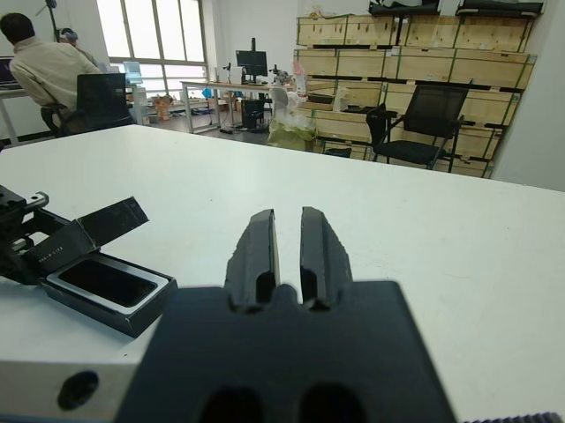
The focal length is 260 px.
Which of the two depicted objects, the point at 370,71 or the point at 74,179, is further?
the point at 370,71

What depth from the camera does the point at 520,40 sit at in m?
2.071

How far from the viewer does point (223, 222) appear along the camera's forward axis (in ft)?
1.171

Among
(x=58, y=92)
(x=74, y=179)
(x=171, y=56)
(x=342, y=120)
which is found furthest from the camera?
(x=171, y=56)

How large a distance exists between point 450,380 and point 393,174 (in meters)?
0.470

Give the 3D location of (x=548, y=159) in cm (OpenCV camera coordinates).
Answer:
(191.0, -50.1, 190.2)

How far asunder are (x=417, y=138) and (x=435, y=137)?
0.494 ft

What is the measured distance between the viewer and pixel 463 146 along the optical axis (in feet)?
7.495

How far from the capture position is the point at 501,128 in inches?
82.95

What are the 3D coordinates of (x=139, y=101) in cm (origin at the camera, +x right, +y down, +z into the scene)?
(-209.3, -171.8, 359.3)

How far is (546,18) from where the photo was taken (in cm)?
174.6

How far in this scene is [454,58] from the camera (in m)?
2.108

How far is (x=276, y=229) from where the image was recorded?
1.131 feet

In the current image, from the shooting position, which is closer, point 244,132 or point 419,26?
point 419,26

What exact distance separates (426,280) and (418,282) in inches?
0.41

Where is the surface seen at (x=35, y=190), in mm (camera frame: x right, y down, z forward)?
(-417, -58, 418)

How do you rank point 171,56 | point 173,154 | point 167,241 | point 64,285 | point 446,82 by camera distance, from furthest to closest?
point 171,56 → point 446,82 → point 173,154 → point 167,241 → point 64,285

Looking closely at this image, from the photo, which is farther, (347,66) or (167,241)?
(347,66)

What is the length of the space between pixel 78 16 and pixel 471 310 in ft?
17.187

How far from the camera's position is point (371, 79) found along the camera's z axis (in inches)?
105.26

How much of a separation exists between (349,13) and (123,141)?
2835 millimetres

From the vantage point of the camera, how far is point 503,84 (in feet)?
6.571

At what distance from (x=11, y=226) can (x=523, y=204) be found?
27.39 inches
